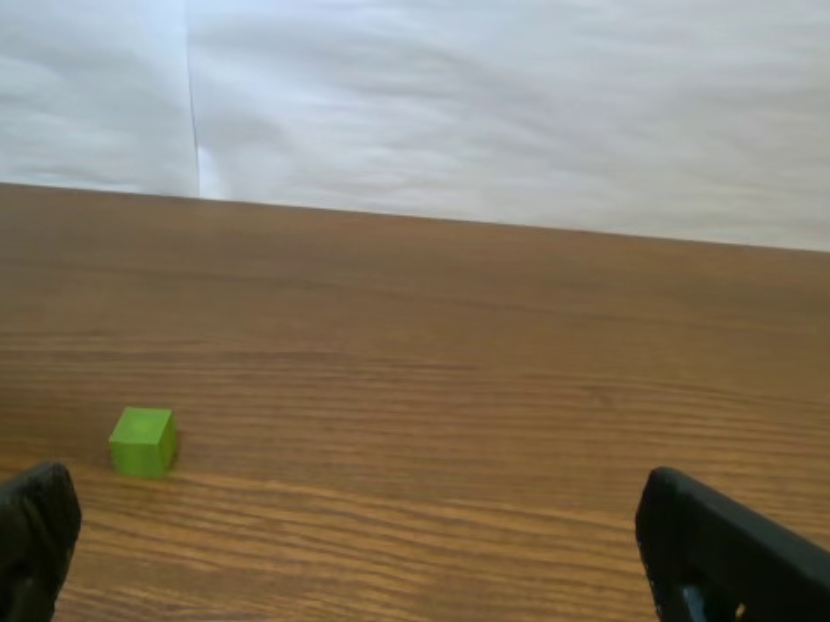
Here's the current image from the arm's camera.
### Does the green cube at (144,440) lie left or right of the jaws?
From what I can see, left.

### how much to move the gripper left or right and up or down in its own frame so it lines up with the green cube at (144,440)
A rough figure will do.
Move the gripper 12 centimetres left and 13 centimetres down.

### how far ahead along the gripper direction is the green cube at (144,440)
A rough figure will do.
Approx. 16 centimetres.

